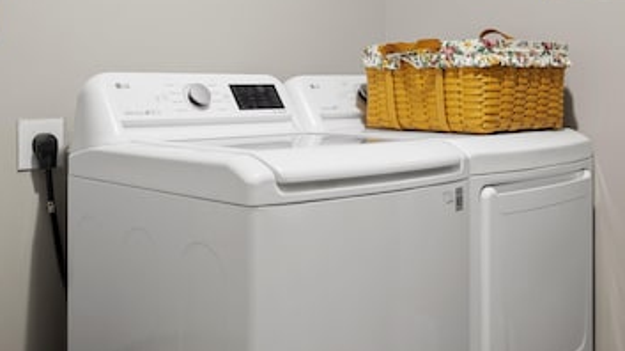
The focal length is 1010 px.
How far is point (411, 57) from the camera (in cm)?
212.7
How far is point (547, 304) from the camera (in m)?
2.02
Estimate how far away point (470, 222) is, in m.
1.83
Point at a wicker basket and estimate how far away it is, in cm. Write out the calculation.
Location: (466, 85)
Opposite edges: (367, 87), (562, 85)
Span in the image = sqrt((562 - 367)**2 + (87 - 85)**2) = 195 px
Actual span ~ 40.2 cm
Distance from the camera = focal length * actual span / span in the image = 1010 * 40.2 / 195 = 208.2 cm
